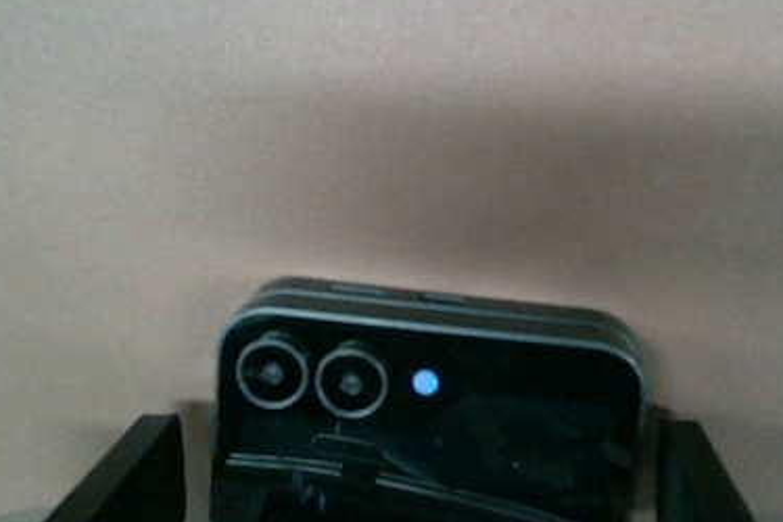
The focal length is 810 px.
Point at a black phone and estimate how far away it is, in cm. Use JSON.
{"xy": [426, 449], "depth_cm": 13.4}
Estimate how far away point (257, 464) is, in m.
0.135
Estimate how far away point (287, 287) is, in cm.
14.2
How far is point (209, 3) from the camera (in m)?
0.140
